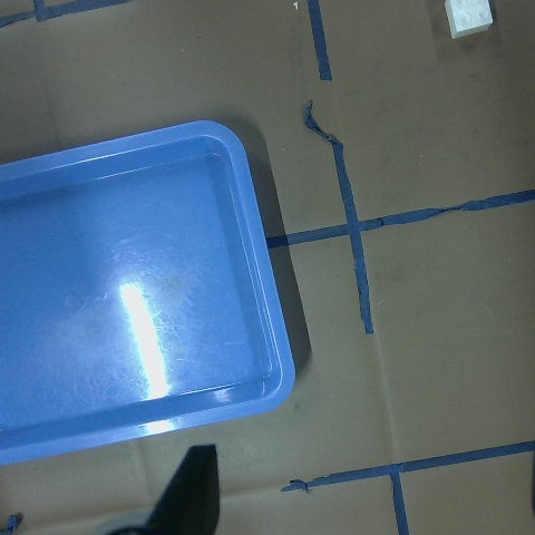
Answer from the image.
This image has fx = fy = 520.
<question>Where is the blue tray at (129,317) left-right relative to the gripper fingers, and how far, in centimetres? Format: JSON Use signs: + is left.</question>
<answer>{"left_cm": 20.7}</answer>
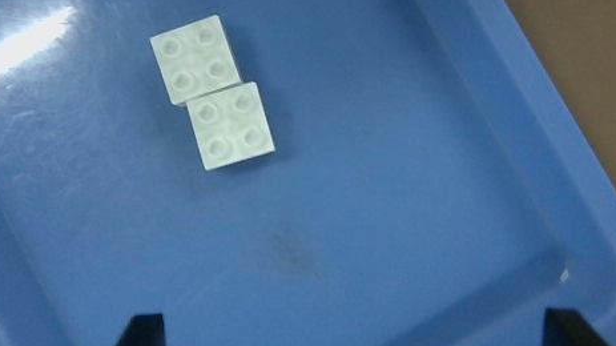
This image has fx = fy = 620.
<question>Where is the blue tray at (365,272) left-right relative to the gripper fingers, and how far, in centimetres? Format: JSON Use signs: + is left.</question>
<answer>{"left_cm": -1.6}</answer>
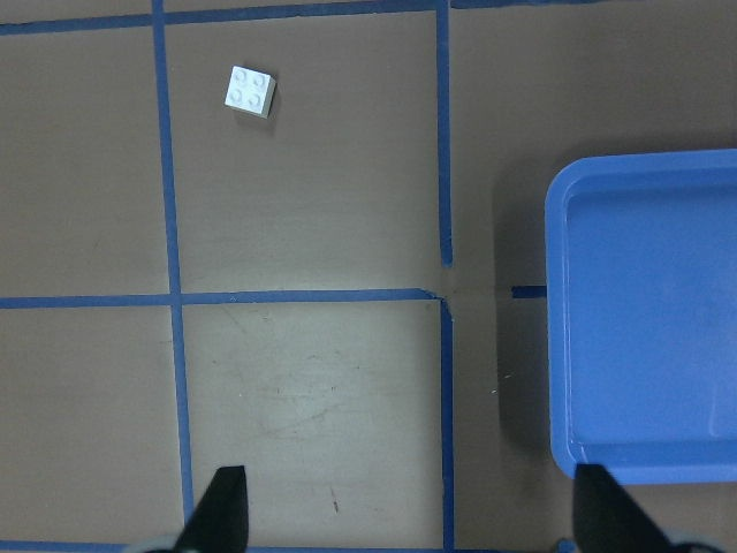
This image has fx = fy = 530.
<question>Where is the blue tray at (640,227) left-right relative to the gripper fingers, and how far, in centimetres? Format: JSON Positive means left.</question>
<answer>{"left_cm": -20.9}</answer>
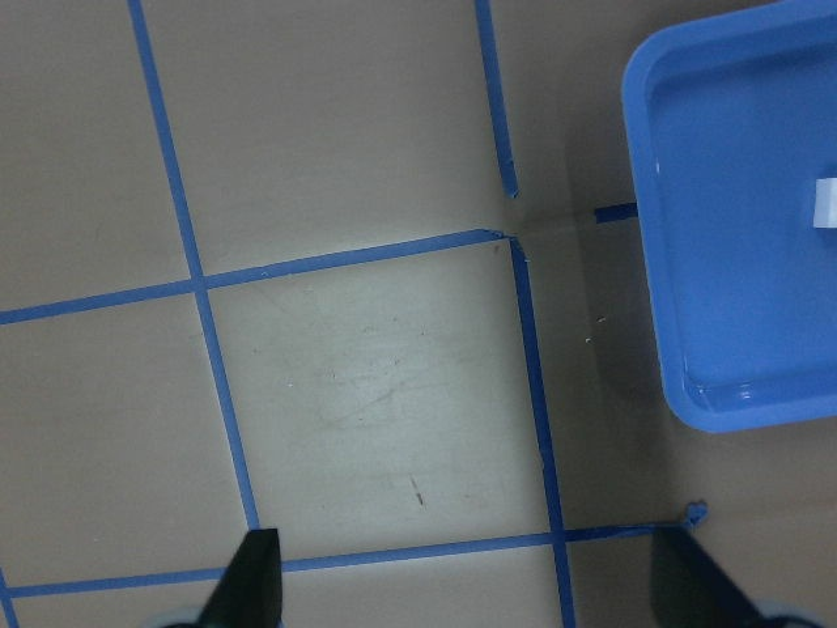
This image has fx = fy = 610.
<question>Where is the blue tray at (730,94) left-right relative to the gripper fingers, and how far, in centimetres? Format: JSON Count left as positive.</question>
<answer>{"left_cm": -19.1}</answer>
